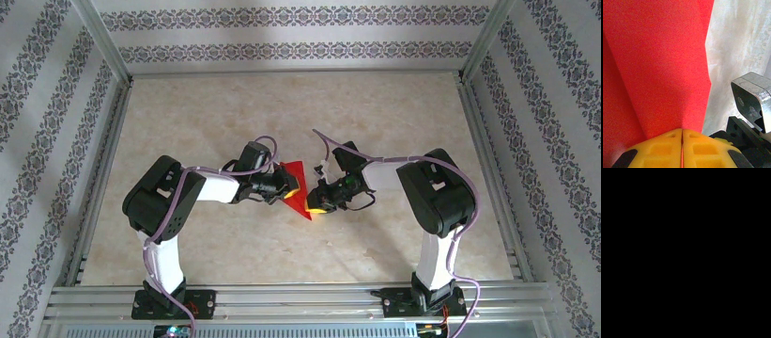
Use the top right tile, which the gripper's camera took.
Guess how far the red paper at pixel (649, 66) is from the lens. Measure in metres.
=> 0.062
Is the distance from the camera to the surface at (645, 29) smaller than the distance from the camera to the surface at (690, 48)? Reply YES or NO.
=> YES
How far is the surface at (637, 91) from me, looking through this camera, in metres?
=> 0.061
